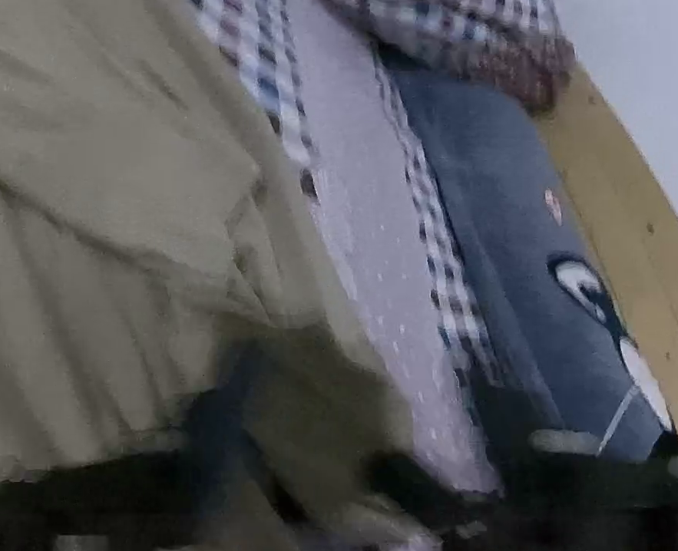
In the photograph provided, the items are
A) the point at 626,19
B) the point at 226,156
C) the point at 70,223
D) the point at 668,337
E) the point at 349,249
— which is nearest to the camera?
the point at 70,223

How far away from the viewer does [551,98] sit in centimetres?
95.3

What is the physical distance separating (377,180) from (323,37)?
23.9 cm

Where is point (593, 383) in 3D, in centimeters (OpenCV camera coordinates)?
(31.3, 14.1, 51.9)

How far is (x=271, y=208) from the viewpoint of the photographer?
1.059ft

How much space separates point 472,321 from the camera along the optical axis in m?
0.612

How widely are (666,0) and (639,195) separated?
65.2 centimetres

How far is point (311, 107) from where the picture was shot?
1.520ft

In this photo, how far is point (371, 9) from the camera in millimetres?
672

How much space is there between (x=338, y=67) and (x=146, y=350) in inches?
19.92

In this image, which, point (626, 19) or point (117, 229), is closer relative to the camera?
point (117, 229)

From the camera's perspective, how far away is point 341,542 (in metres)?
0.238

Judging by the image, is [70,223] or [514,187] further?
[514,187]

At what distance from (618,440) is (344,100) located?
54.0cm

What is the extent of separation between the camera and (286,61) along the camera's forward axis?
46.1 centimetres

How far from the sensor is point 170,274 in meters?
0.234

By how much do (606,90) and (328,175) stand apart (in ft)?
3.094

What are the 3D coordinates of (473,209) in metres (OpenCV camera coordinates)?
(0.205, -0.098, 0.698)

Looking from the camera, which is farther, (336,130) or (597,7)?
(597,7)

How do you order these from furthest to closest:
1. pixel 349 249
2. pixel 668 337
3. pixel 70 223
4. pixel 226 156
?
1. pixel 668 337
2. pixel 349 249
3. pixel 226 156
4. pixel 70 223

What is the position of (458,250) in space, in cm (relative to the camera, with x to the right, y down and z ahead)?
(17.4, -3.5, 67.9)

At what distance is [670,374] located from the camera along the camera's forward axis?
702 millimetres

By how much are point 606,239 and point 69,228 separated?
939mm
